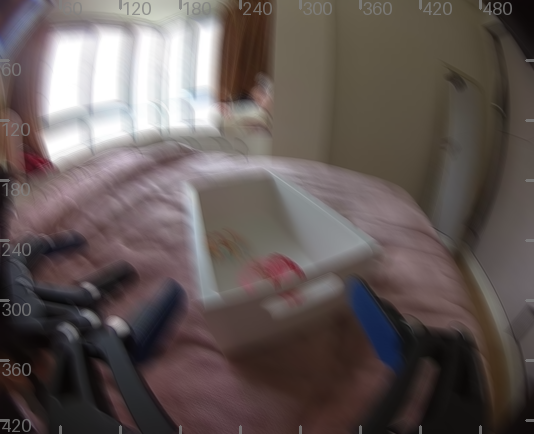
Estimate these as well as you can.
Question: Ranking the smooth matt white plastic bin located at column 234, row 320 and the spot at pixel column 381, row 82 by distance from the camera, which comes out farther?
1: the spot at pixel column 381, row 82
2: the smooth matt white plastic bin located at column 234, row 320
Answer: 1

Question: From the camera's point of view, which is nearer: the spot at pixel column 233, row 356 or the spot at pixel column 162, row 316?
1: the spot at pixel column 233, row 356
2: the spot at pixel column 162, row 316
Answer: 2

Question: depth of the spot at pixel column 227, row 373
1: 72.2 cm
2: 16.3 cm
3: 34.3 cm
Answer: 2

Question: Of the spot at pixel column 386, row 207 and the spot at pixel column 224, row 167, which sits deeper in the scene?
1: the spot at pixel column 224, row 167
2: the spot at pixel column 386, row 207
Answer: 1

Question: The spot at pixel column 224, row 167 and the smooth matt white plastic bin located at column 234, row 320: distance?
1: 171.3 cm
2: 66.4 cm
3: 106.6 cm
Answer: 2

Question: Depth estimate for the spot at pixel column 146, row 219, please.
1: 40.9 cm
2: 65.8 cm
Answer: 1

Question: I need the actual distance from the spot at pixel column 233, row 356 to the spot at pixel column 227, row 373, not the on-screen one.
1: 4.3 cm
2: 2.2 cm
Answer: 2

